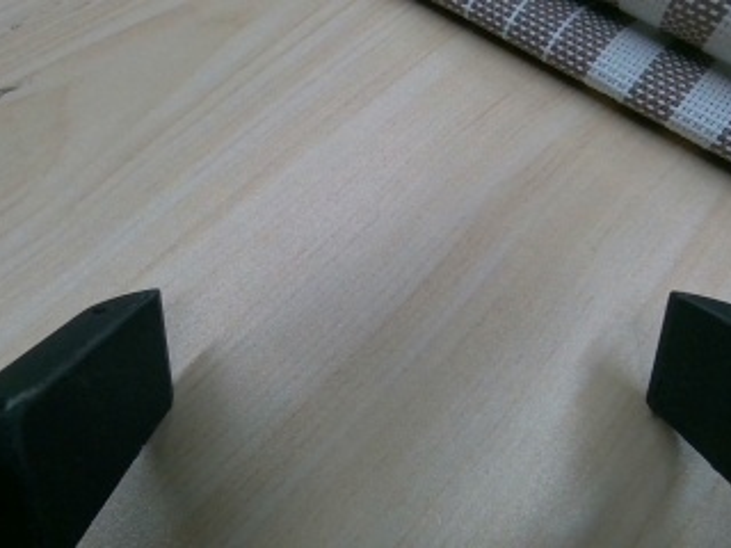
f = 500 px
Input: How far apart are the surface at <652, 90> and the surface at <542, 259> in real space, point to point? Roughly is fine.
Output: 5 cm
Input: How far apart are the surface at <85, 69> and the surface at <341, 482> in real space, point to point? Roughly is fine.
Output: 13 cm
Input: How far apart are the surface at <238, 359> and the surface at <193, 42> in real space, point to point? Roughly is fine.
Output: 10 cm
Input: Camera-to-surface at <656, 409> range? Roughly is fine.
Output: 10 cm
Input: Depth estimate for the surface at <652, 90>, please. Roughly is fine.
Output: 12 cm
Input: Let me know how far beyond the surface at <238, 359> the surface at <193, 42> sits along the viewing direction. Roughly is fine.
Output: 4 cm
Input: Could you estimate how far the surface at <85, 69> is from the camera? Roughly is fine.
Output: 14 cm
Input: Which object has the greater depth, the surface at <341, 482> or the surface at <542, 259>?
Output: The surface at <542, 259>
